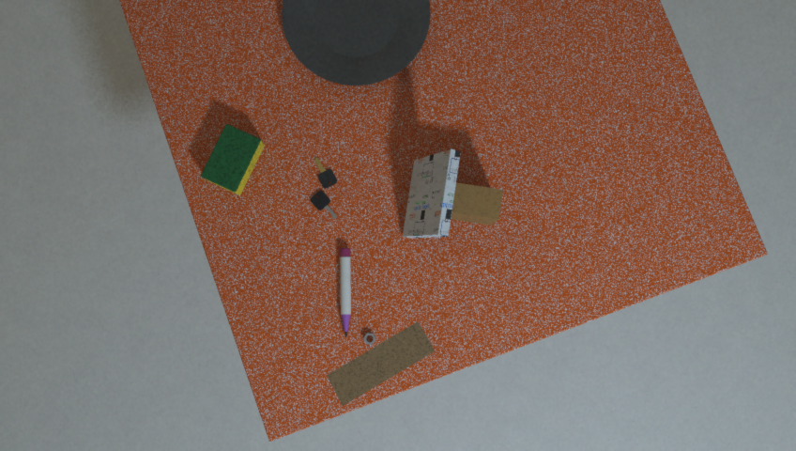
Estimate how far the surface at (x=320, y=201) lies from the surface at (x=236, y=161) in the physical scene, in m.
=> 0.14
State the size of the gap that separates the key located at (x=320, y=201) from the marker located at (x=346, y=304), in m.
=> 0.05
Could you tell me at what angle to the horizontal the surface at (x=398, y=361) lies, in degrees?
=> 15
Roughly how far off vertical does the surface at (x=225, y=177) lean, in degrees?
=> 90
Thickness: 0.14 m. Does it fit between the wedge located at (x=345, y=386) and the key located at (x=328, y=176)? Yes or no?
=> yes
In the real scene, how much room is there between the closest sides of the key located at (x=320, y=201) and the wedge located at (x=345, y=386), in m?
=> 0.19
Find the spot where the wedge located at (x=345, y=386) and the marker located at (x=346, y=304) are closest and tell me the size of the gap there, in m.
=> 0.03
